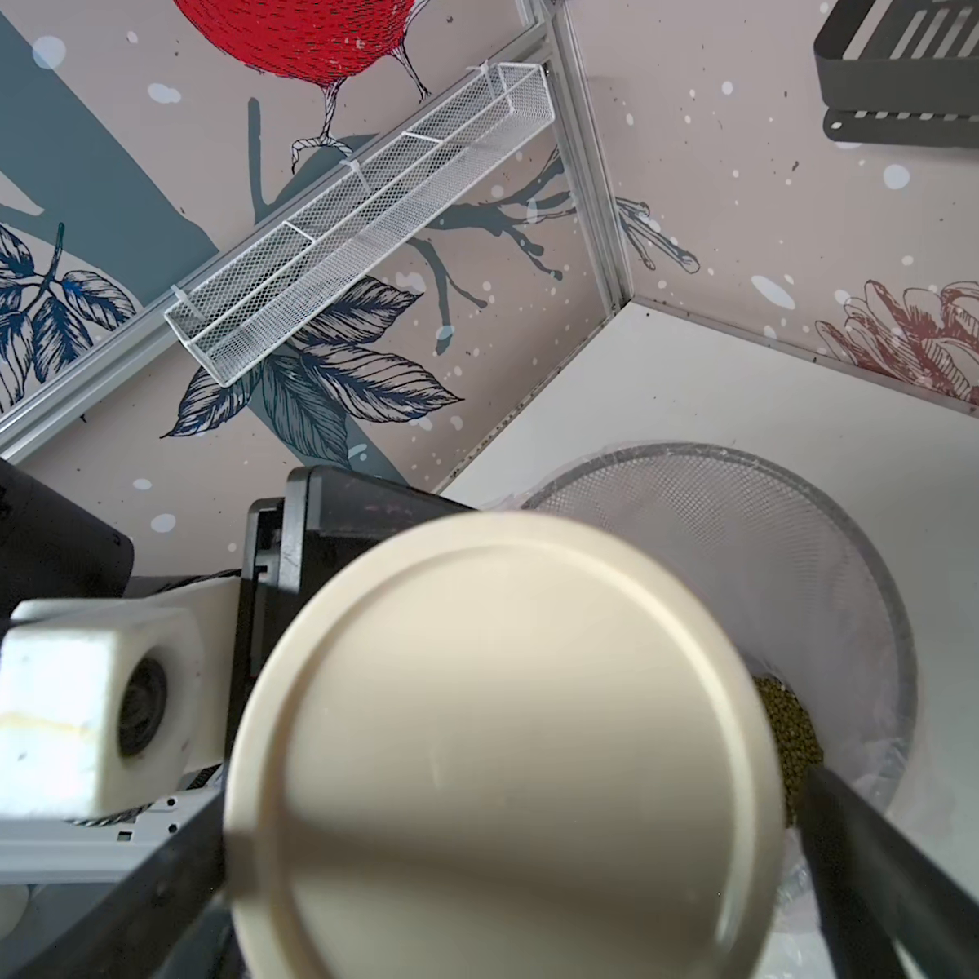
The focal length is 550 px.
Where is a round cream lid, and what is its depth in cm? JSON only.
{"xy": [506, 777], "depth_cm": 8.3}
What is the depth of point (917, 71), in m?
0.32
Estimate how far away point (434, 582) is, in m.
0.09
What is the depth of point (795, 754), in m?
0.44
